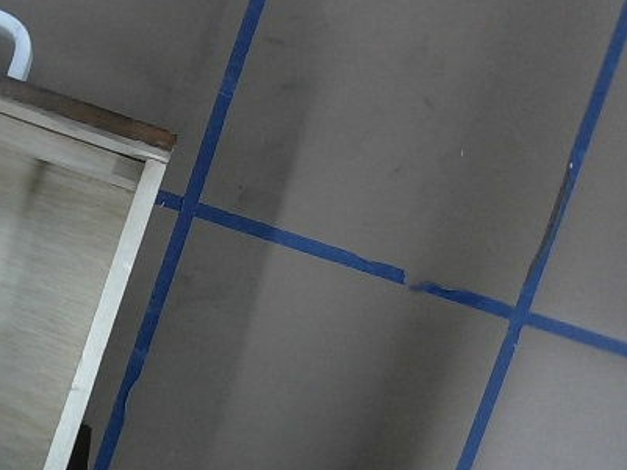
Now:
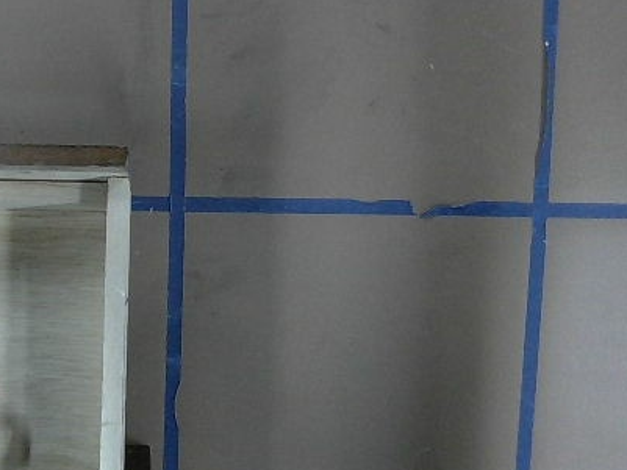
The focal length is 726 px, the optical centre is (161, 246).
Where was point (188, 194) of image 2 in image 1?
[202, 200]
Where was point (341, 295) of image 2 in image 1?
[315, 339]
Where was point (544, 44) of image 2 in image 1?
[569, 165]
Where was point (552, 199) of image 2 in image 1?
[533, 308]
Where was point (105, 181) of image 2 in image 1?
[143, 161]
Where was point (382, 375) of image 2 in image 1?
[329, 426]
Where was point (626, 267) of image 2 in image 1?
[580, 393]
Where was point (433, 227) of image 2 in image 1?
[419, 302]
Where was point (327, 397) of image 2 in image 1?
[272, 431]
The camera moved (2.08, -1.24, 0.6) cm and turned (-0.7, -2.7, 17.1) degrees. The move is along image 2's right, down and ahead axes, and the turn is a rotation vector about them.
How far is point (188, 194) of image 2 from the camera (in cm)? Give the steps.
Same point in image 1: (202, 200)
Lens distortion: small
Without the rotation = (202, 200) rotated by (0.7, 2.7, -17.1) degrees = (219, 176)
Parallax in x = 219 - 188 = 31 px
Pixels from centre = 219 - 161 = 58 px
Depth = (focal length * move right - pixels from centre * move ahead) / parallax = (726 * 2.08 - 58 * 0.6) / 31 = (1510.08 - 34.8) / 31 = 1475.28 / 31 = 47.6 cm
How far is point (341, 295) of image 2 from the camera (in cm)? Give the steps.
Same point in image 1: (315, 339)
Lens distortion: small
Without the rotation = (315, 339) rotated by (0.7, 2.7, -17.1) degrees = (370, 276)
Parallax in x = 370 - 341 = 29 px
Pixels from centre = 370 - 161 = 209 px
Depth = (focal length * move right - pixels from centre * move ahead) / parallax = (726 * 2.08 - 209 * 0.6) / 29 = (1510.08 - 125.4) / 29 = 1384.68 / 29 = 47.7 cm
